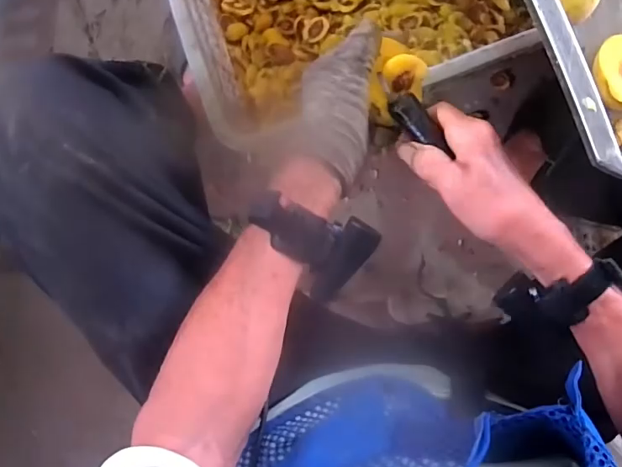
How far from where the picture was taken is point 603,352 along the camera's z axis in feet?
1.09

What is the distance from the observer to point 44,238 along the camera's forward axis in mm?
325

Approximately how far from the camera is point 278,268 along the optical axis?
1.223ft

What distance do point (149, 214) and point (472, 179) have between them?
23.5 cm

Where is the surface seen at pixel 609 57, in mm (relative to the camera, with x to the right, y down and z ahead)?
(235, -137, 343)

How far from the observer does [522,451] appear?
34.8 cm

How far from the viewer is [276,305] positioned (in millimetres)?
372

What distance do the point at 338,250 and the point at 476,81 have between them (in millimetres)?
489

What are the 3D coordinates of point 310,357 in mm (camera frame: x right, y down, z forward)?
(-3, 106, 434)

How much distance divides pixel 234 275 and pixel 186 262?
0.04m

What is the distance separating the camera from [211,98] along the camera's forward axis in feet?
1.75

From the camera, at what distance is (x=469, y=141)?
0.37m

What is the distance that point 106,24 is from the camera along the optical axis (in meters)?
0.81

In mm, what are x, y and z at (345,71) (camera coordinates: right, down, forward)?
(25, -124, 384)

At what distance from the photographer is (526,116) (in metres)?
0.75

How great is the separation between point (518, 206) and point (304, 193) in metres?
0.16
